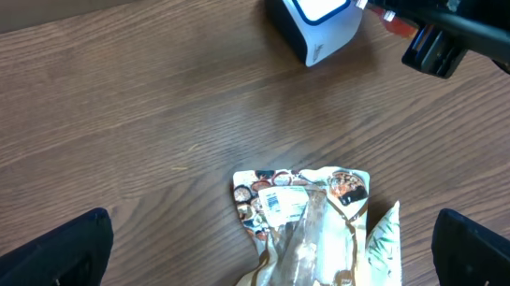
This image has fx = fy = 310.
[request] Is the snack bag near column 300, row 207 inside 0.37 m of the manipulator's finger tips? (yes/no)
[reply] Yes
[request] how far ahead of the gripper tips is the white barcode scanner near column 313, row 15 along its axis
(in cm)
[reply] 29.6 cm
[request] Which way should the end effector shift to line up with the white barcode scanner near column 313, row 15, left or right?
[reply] Right
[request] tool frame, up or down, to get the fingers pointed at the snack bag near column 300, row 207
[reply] Down
